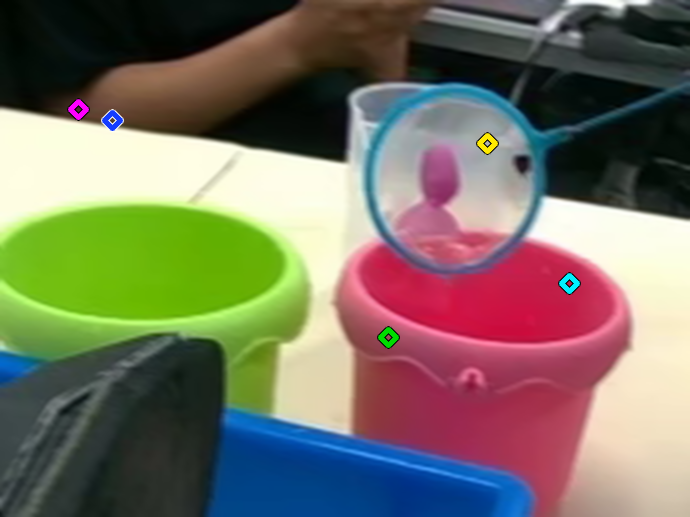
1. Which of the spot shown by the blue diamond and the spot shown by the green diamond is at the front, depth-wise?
The spot shown by the green diamond
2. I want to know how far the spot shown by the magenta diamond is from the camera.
106.5 centimetres
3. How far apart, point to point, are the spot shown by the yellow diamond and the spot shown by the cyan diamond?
6.6 centimetres
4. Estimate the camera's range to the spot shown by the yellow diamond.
41.1 centimetres
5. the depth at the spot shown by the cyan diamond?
40.2 centimetres
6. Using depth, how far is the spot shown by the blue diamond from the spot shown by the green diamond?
75.0 centimetres
